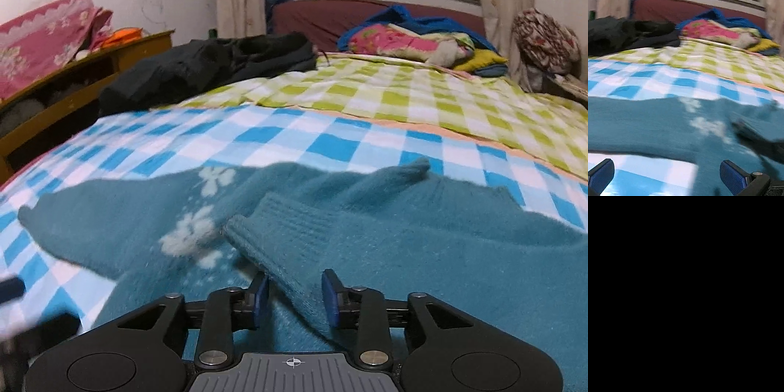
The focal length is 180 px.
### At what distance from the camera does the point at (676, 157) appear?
About 8.3 inches.

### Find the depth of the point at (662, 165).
About 7.8 inches.

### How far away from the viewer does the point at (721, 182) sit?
About 6.6 inches.

